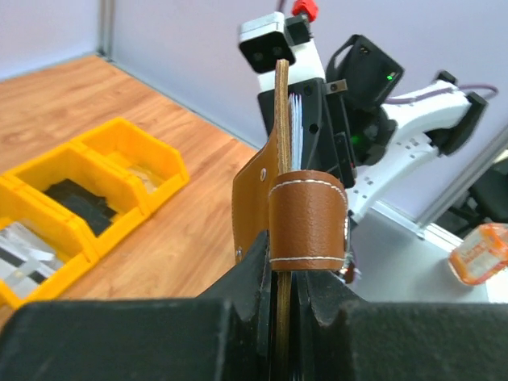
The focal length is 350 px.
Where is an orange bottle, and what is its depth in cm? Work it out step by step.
Position in the image: (487, 252)
Opposite edges: (477, 227), (503, 267)
Span in pixels = sqrt((503 - 477)^2 + (267 - 227)^2) = 48 px
Physical span ≈ 10.6 cm
Depth = focal length * physical span / span in pixels = 350 * 10.6 / 48 = 77.3 cm
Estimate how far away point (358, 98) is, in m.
0.36
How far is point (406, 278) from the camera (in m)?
0.80
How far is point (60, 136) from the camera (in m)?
0.69
